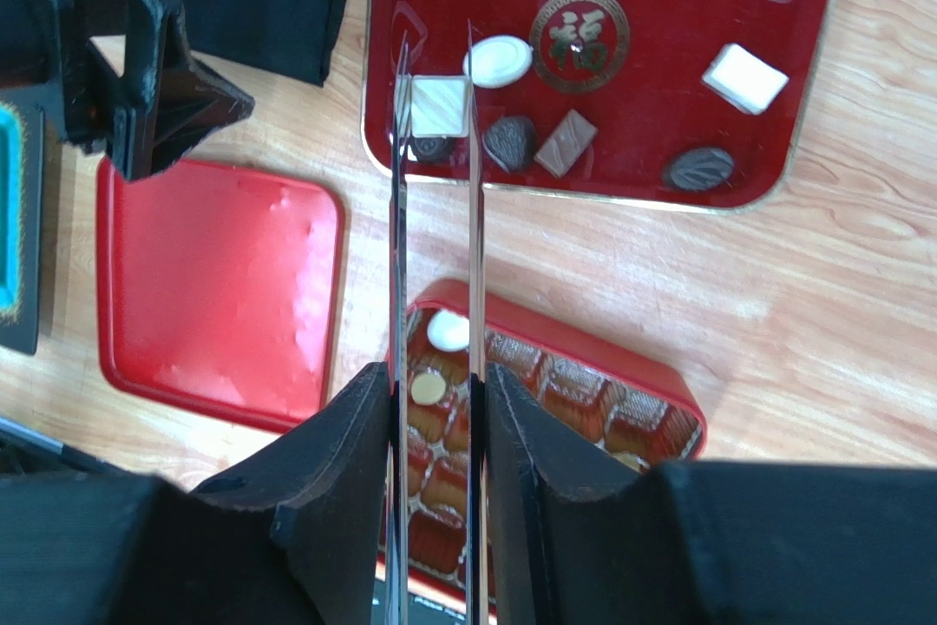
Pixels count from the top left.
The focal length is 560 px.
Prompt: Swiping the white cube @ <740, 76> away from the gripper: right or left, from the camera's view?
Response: right

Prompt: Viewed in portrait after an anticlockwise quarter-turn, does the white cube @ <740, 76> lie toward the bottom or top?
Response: top

